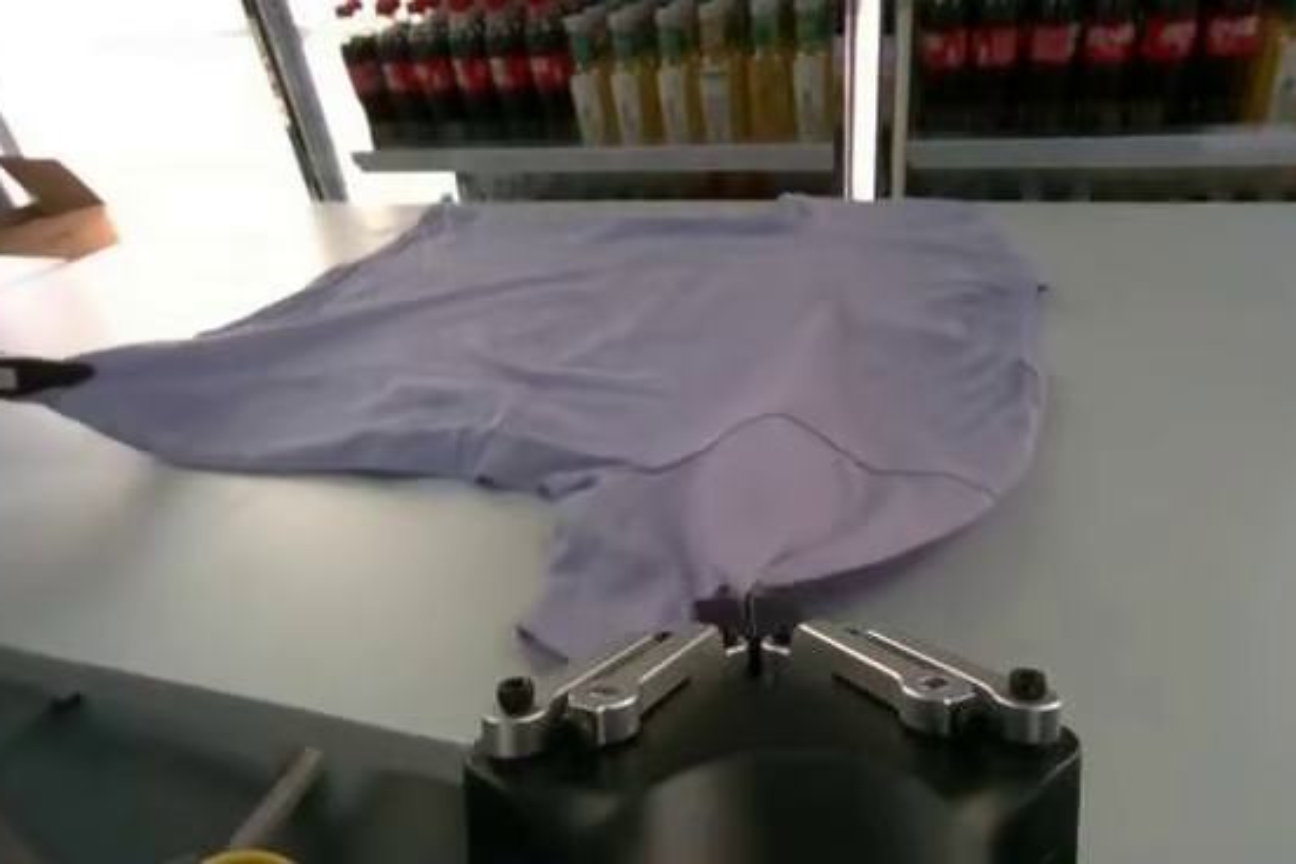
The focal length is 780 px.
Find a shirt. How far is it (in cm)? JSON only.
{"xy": [670, 353], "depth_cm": 48.6}
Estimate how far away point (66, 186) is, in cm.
244.8
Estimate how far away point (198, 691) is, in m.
0.297
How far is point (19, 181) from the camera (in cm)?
253.3
